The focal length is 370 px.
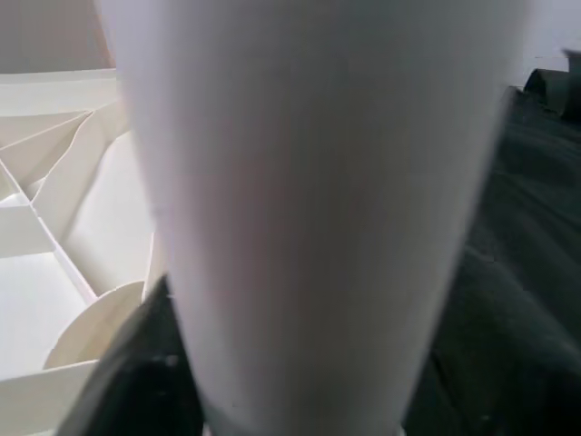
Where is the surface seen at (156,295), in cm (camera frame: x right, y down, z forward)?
(-2.5, 1.5, 6.8)

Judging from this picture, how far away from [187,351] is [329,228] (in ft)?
0.108

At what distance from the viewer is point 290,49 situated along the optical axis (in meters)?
0.044

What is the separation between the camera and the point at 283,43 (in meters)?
0.044

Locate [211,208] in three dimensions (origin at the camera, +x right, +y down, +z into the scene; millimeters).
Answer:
(-11, -1, 50)

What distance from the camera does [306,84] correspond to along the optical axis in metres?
0.045

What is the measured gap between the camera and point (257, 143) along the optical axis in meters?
0.047

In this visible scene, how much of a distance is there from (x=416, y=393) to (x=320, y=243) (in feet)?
0.106

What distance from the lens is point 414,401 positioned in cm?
6.1

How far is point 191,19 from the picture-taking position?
0.044 m

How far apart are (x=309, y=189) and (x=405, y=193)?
0.042ft

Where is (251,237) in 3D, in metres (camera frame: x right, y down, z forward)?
(-0.006, 0.003, 0.051)

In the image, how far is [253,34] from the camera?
44 mm

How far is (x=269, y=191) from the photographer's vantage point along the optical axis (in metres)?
0.048

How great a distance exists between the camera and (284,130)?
0.151ft
